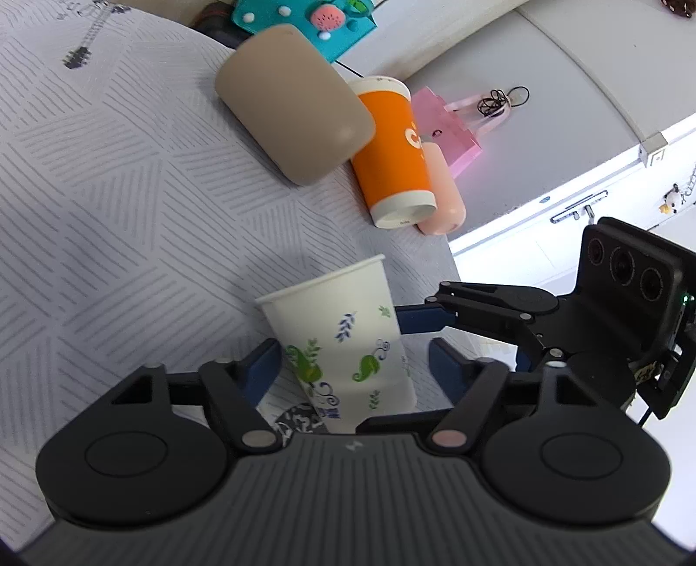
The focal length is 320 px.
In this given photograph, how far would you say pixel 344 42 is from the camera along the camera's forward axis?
0.628m

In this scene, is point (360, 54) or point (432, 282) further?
point (360, 54)

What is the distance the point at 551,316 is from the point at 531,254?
103.0cm

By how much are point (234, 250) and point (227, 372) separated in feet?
0.286

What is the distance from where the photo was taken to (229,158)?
0.190m

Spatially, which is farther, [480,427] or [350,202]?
[350,202]

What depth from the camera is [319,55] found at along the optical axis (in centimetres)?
18.3

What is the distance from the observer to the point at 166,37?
17.3 cm

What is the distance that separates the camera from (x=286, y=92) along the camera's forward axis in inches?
6.82

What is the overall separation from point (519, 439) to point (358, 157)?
0.865ft

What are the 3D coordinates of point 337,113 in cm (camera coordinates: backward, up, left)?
(-18.6, 9.7, 0.9)

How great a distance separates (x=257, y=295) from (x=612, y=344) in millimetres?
205

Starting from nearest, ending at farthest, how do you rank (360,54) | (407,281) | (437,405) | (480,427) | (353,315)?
(480,427) → (353,315) → (437,405) → (407,281) → (360,54)

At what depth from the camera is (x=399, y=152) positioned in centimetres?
26.2

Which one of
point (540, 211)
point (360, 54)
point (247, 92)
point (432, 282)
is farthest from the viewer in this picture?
point (360, 54)

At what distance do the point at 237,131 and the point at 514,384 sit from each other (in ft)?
0.721

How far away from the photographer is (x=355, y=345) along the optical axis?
130 millimetres

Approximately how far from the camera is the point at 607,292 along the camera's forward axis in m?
0.154

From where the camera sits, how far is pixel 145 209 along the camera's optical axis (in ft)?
0.443

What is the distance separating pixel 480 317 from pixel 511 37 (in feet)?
3.688

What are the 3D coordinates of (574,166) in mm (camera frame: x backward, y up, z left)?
(-675, 272, -585)

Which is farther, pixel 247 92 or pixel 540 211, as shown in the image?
pixel 540 211

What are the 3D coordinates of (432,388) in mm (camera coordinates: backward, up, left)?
(-261, -102, -69)
